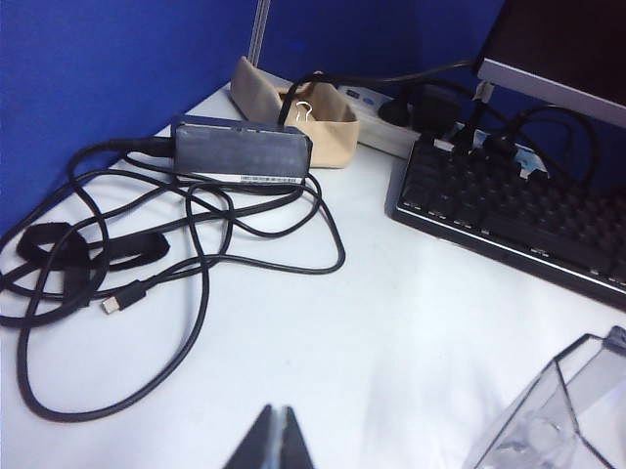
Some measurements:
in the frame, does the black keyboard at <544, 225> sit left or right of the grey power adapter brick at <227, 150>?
right
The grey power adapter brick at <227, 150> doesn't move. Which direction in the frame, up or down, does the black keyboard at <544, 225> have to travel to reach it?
up
